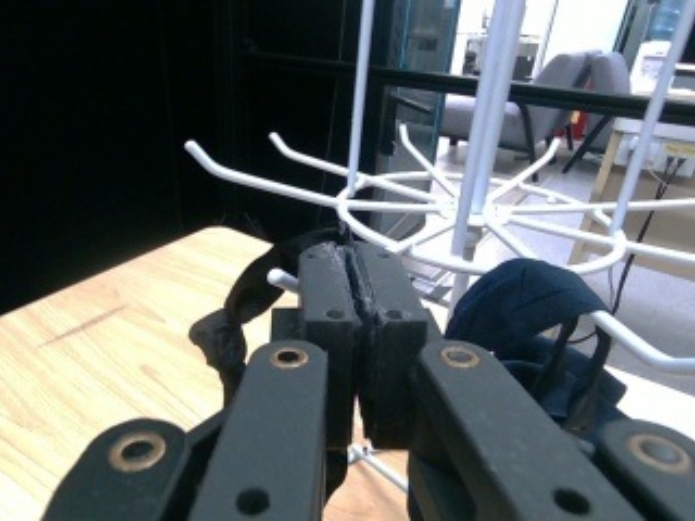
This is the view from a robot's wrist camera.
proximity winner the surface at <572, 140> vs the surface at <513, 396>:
the surface at <513, 396>
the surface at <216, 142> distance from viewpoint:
56.6 inches
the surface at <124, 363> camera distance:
14.8 inches
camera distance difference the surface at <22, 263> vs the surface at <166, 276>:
20.4 inches
